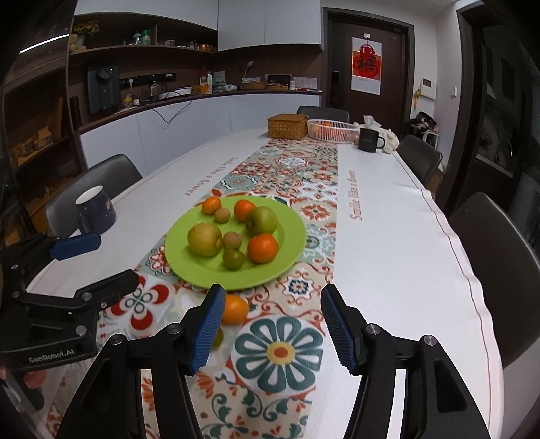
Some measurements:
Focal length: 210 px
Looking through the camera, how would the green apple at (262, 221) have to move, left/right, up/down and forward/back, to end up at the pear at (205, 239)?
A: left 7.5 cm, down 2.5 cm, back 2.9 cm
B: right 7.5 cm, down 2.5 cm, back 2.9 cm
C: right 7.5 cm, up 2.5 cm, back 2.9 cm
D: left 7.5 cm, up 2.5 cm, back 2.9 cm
A

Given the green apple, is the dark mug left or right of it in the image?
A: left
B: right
A

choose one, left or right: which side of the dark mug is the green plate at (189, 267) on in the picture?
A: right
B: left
A

